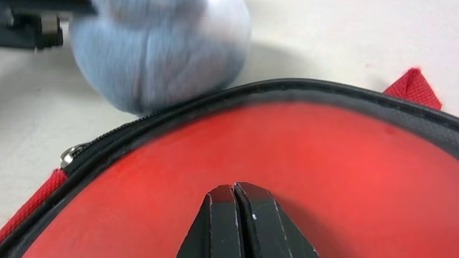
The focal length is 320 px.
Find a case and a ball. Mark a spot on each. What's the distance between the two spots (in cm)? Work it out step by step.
Case: at (361, 200), depth ≈ 10.0 cm
Ball: at (159, 34), depth ≈ 11.4 cm
Difference across the image ≈ 8.7 cm
Depth difference = 11.4 − 10.0 = 1.4 cm
Distance = √(difference across the image² + depth difference²) = √(8.7² + 1.4²) = 8.8 cm
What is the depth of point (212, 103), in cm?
13.2
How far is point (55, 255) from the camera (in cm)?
10.8
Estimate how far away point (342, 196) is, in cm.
10.2
